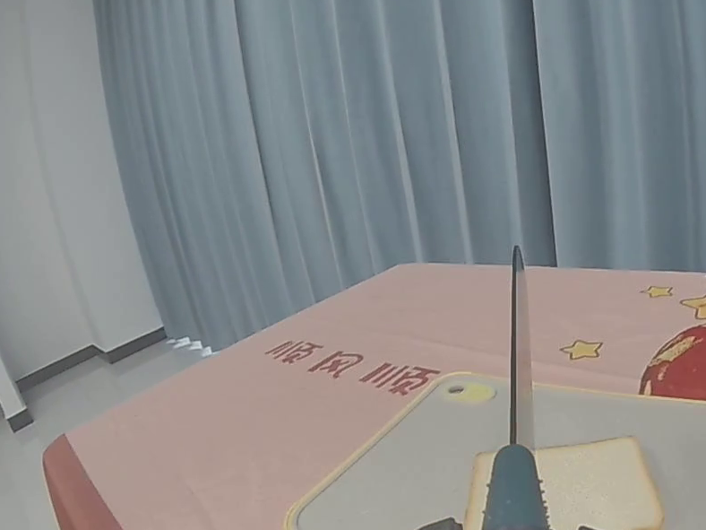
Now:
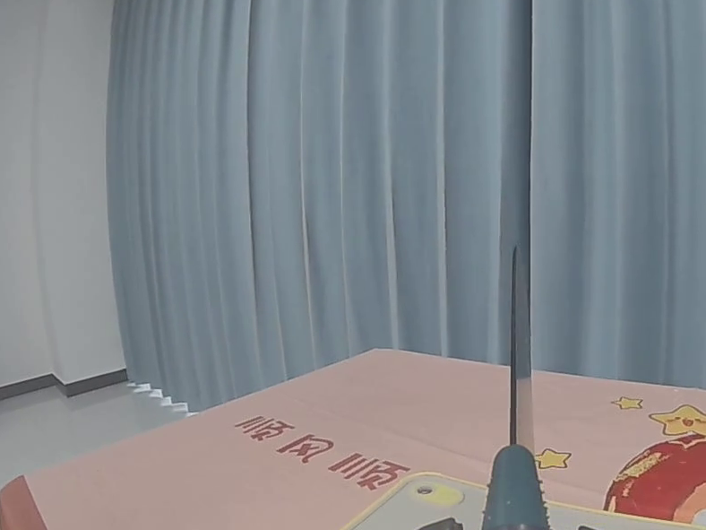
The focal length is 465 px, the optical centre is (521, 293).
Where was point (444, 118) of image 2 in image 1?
[444, 27]
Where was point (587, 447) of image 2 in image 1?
[618, 335]
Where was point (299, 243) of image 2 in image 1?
[313, 175]
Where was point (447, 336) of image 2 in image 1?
[471, 245]
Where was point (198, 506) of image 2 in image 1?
[234, 432]
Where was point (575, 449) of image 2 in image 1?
[606, 338]
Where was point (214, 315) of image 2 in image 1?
[240, 259]
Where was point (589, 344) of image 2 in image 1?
[615, 239]
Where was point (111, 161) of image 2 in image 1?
[115, 128]
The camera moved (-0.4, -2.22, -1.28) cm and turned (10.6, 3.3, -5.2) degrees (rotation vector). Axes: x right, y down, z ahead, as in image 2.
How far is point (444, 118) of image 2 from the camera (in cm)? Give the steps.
In image 1: (444, 27)
Lens distortion: too large to triangulate
Depth by eye ≈ 118.8 cm
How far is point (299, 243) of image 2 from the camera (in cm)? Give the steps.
In image 1: (313, 175)
Lens distortion: too large to triangulate
Depth by eye ≈ 155.5 cm
